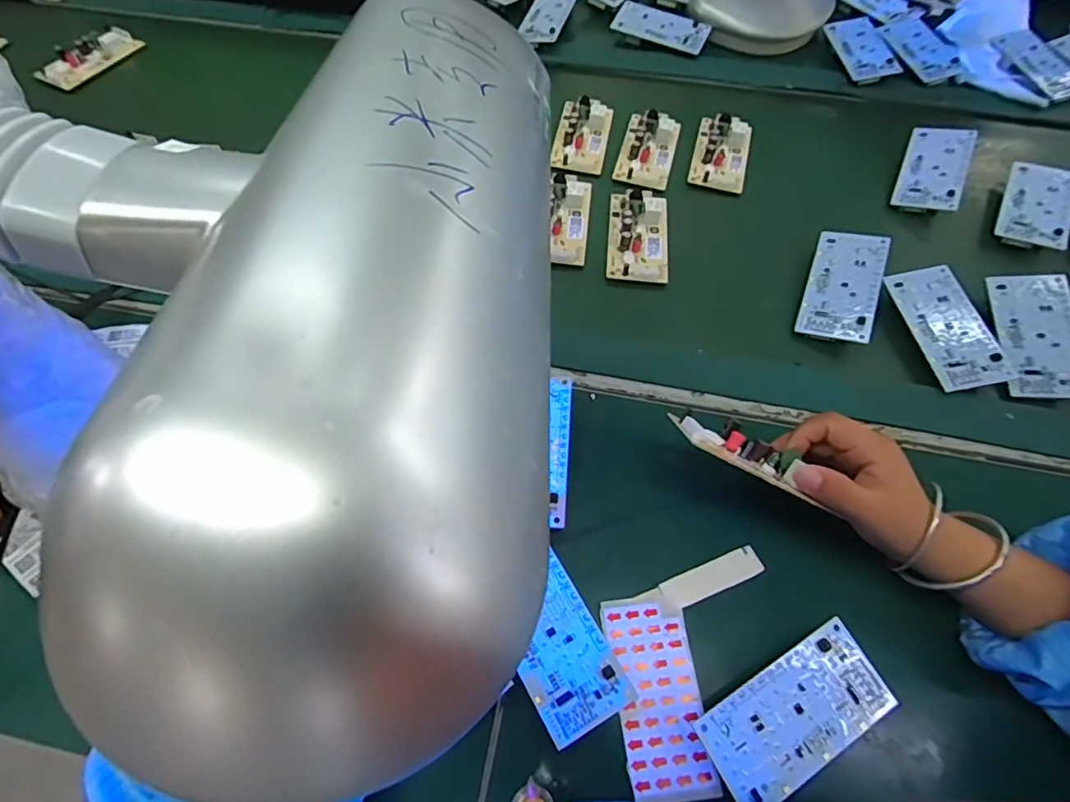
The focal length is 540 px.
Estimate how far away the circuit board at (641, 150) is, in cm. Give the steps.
Edges: (656, 110), (636, 186)
Real size: about 8.3 cm
Size in pixels = sqrt((656 - 636)^2 + (186 - 110)^2) = 79 px
Depth = focal length * real size / size in pixels = 540 * 8.3 / 79 = 56.7 cm
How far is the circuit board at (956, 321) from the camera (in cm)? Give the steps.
Edges: (916, 269), (983, 387)
Real size: about 11.5 cm
Size in pixels = sqrt((983 - 916)^2 + (387 - 269)^2) = 136 px
Depth = focal length * real size / size in pixels = 540 * 11.5 / 136 = 45.7 cm
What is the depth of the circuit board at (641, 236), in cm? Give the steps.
Edges: (637, 188), (637, 282)
Real size: about 9.0 cm
Size in pixels = 282 - 188 = 94 px
Depth = focal length * real size / size in pixels = 540 * 9.0 / 94 = 51.7 cm
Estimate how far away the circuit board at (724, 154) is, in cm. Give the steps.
Edges: (730, 115), (712, 190)
Real size: about 8.3 cm
Size in pixels = sqrt((730 - 712)^2 + (190 - 115)^2) = 77 px
Depth = focal length * real size / size in pixels = 540 * 8.3 / 77 = 58.2 cm
